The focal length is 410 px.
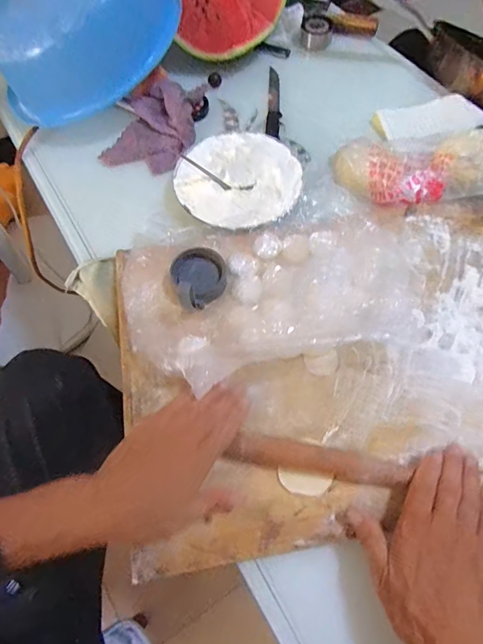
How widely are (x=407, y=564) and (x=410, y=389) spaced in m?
0.185

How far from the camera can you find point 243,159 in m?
0.633

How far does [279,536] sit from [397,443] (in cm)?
15.7

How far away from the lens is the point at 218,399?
43.5 centimetres

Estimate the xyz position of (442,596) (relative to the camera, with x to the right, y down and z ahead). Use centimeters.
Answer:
(15.7, 21.6, 32.2)

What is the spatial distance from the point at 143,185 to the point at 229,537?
55.4cm

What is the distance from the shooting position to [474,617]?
1.037 feet

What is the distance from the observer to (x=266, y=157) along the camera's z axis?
0.632m

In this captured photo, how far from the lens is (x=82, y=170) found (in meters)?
0.697

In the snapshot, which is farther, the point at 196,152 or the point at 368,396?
the point at 196,152

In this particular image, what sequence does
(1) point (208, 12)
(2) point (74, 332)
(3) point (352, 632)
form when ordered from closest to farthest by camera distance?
(3) point (352, 632) < (1) point (208, 12) < (2) point (74, 332)

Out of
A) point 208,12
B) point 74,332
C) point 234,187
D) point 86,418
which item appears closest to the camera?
point 86,418

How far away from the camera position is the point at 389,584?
13.92 inches

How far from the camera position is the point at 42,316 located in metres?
1.101

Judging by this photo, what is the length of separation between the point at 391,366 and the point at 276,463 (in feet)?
0.591

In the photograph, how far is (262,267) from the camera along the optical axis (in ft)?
1.799

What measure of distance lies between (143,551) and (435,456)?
0.306 m

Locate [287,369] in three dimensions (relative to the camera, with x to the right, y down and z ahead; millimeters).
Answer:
(54, 57, 483)

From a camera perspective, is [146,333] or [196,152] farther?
[196,152]

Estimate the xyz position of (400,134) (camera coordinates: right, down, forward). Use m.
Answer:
(0.259, -0.305, 0.667)

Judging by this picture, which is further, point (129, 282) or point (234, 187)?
point (234, 187)

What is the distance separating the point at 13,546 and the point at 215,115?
708mm

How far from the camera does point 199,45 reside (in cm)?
74.3
